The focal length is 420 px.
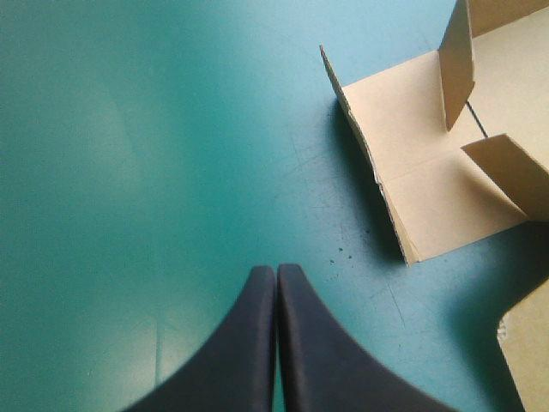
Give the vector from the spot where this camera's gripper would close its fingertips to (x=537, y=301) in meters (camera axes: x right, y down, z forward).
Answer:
(0.159, 0.039, 0.139)

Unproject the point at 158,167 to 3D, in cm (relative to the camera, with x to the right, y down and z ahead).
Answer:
(-11.2, -1.7, 42.2)

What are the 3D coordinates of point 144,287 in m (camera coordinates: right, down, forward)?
(-0.118, 0.096, 0.396)

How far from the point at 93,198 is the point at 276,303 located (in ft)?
1.21

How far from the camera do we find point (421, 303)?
36.3 centimetres

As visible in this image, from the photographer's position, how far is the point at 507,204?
369mm

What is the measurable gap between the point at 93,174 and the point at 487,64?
395 mm

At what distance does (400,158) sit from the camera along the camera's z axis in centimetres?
39.2

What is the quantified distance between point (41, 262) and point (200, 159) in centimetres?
18.2

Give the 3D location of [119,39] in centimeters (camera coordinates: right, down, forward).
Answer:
(-16.3, -15.8, 46.2)

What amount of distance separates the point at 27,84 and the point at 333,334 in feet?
1.61

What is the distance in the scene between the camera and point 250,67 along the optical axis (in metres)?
0.43

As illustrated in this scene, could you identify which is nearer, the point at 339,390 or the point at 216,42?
the point at 339,390

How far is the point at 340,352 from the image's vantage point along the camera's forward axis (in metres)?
0.07

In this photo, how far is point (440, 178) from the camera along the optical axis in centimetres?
38.3

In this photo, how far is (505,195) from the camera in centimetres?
37.1

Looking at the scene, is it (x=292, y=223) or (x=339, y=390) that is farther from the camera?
(x=292, y=223)

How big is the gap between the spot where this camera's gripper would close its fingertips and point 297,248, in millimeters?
269

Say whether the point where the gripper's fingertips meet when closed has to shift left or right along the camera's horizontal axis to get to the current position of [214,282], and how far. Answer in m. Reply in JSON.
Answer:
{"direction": "left", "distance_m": 0.053}

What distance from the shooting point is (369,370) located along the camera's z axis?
6.9cm

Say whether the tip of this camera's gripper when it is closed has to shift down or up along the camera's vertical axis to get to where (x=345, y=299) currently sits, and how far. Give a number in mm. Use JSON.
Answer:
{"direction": "down", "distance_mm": 68}

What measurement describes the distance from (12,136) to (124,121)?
122mm

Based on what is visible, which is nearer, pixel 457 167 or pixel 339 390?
pixel 339 390

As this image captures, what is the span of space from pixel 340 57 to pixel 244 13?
0.12 metres

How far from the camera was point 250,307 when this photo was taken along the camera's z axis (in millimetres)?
91
